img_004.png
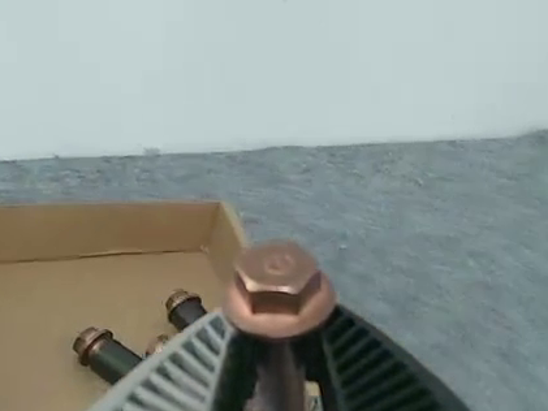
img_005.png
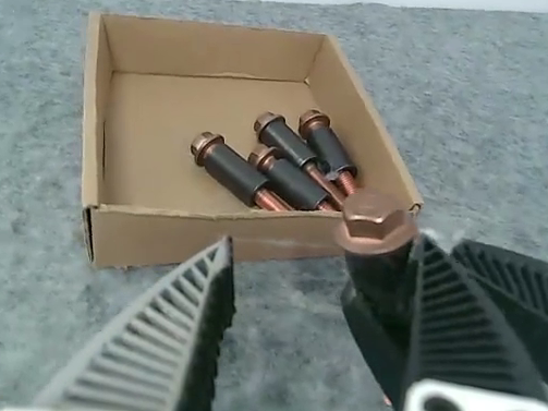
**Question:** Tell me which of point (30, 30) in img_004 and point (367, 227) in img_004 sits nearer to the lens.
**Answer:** That's point (30, 30) in img_004.

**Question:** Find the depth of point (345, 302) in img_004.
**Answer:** About 37.4 centimeters.

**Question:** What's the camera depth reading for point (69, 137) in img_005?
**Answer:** Approximately 26.9 centimeters.

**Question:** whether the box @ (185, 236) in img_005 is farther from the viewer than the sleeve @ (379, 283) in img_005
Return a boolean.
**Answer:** True

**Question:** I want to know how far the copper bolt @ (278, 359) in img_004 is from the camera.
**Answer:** Its depth is about 11.3 centimeters.

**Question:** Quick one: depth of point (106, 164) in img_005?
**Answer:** 25.5 centimeters, roughly.

